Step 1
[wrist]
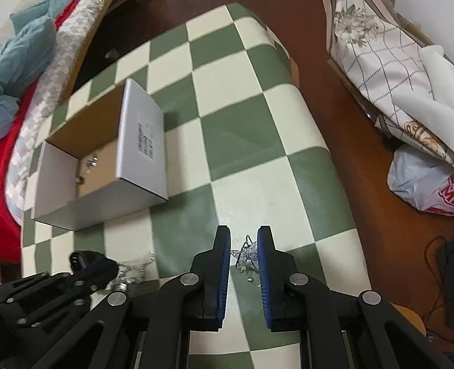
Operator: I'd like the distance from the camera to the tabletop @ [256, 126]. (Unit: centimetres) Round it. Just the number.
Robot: 23
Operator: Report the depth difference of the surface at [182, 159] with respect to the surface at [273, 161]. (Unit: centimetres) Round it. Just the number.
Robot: 4
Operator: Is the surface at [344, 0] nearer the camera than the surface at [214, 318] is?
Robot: No.
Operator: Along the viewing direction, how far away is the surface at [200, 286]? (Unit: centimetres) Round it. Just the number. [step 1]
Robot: 7
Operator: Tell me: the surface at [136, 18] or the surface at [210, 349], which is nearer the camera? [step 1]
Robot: surface at [210, 349]
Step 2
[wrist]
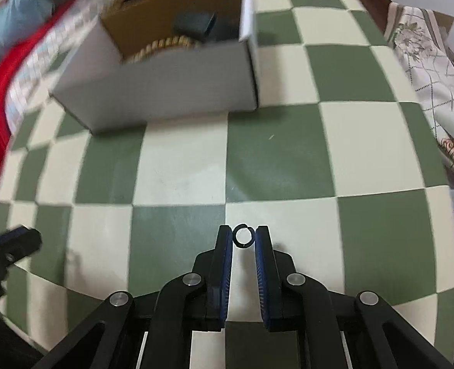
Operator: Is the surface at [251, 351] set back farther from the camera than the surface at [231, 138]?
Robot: No.
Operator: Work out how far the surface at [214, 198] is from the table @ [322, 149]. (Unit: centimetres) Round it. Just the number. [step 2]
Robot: 9
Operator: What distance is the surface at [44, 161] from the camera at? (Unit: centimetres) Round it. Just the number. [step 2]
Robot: 23
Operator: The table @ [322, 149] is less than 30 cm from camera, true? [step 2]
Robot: Yes.
